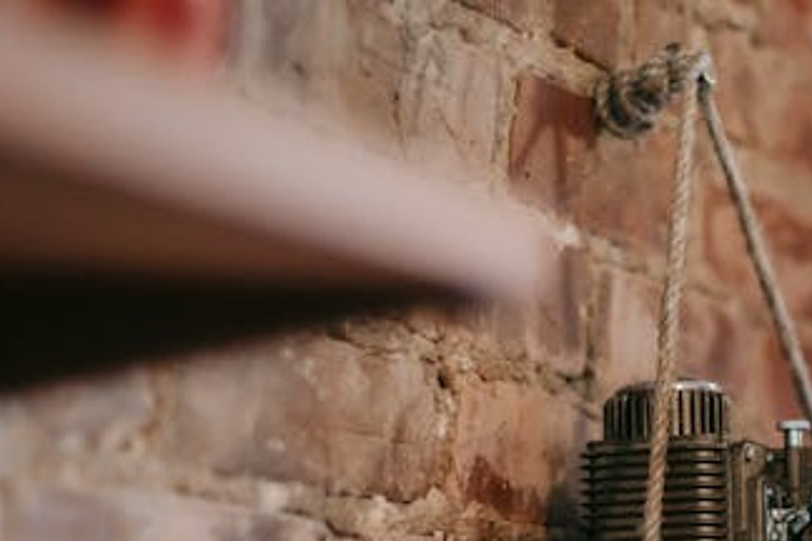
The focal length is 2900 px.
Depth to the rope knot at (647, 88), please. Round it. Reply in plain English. Estimated at 188 cm.
